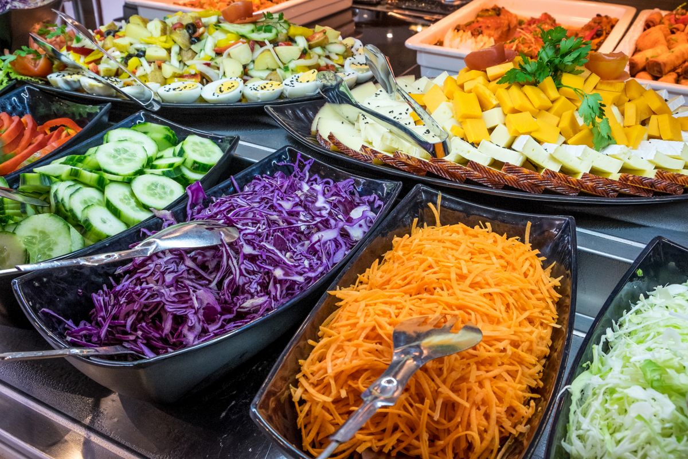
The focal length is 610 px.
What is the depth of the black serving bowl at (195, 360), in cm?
51.0
